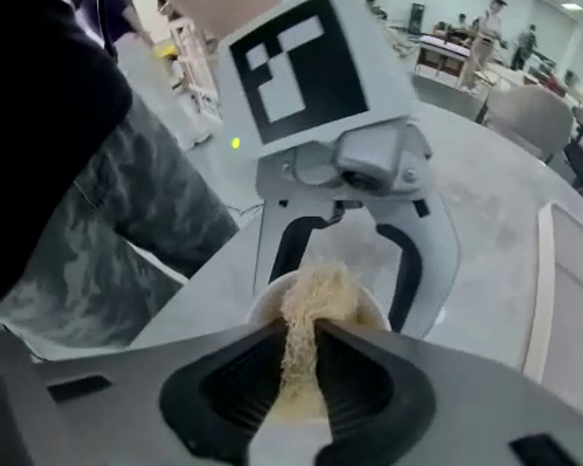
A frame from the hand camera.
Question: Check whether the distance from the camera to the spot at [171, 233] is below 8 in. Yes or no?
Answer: No.

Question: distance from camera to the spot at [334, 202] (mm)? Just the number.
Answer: 129

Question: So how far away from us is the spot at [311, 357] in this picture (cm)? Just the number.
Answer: 9

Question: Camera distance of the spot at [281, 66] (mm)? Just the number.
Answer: 89

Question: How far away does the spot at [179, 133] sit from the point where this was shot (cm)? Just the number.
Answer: 133

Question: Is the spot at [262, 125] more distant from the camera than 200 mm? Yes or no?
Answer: No.

